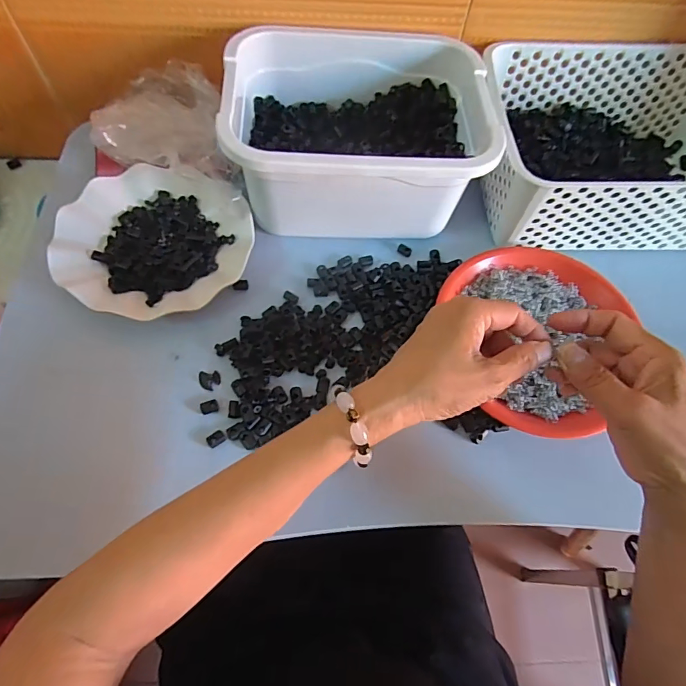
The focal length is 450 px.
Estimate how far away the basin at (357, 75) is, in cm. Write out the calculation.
Edges: (216, 132), (505, 134)
Real size ≈ 29.8 cm
Size in the image = sqrt((505 - 216)^2 + (134 - 132)^2) = 289 px
Distance = focal length * real size / size in the image = 450 * 29.8 / 289 = 46.4 cm
